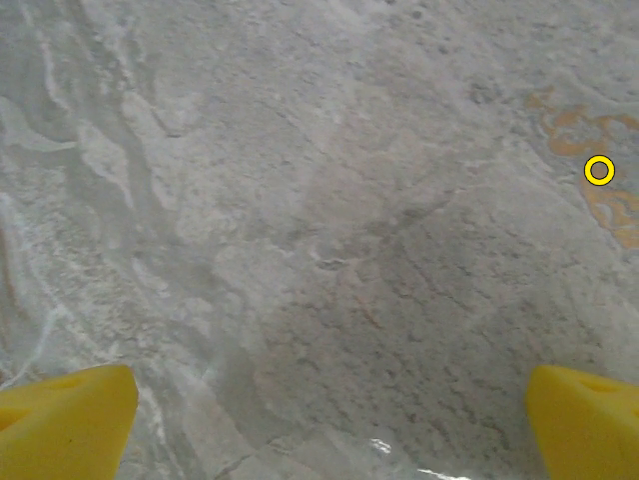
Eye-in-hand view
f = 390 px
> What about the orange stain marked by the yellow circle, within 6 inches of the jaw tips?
Yes.
